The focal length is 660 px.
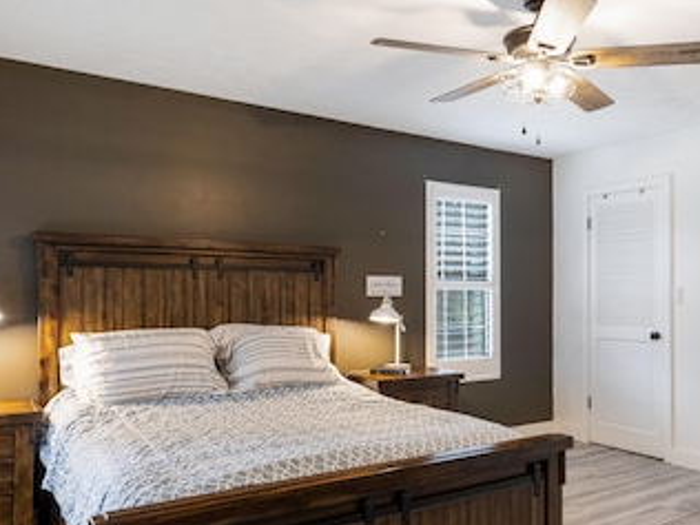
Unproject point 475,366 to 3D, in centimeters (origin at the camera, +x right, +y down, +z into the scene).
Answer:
(101, 83, 513)

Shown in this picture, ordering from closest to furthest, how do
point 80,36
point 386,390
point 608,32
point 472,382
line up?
point 608,32 < point 80,36 < point 386,390 < point 472,382

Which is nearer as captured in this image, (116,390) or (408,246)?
(116,390)

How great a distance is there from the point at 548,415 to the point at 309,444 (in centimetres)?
366

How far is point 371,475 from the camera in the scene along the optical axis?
220 cm

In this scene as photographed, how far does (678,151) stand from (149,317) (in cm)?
370

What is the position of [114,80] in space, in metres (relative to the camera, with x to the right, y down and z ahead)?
(-1.29, -1.02, 4.02)

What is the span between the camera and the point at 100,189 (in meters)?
3.96

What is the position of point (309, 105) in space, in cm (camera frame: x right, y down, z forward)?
(-23, -100, 433)

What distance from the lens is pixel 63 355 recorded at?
3709 millimetres

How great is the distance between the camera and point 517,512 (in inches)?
99.5

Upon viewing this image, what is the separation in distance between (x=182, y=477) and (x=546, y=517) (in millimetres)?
1429

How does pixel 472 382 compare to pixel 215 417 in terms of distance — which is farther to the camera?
pixel 472 382

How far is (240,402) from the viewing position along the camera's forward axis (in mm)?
3340

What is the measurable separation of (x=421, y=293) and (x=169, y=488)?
3.10 m

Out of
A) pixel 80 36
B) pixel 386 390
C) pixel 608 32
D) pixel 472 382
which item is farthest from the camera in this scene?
pixel 472 382

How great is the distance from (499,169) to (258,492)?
3911mm

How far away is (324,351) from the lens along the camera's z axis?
4.15 metres

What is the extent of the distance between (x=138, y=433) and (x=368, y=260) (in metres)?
2.33

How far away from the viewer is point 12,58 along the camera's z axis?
149 inches

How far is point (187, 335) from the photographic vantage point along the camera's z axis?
146 inches

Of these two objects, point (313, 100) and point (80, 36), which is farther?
point (313, 100)

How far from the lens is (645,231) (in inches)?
187
